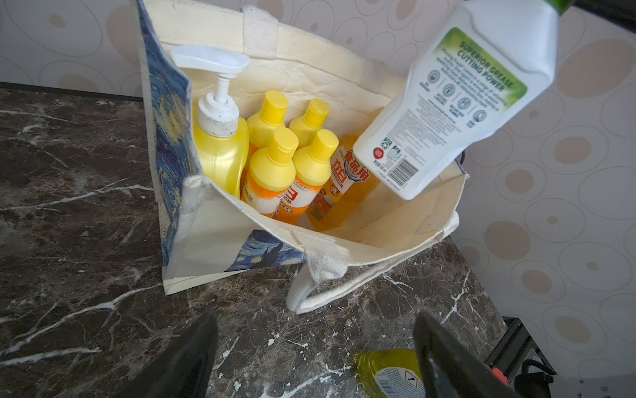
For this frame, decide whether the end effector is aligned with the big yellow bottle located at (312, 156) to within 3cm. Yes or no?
Yes.

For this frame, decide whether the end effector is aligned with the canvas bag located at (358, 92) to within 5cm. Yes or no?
No.

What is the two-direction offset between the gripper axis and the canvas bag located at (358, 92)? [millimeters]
right 61, up 72

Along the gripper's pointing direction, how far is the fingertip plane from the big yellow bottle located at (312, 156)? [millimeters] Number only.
195

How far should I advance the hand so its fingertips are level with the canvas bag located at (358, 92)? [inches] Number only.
10.8

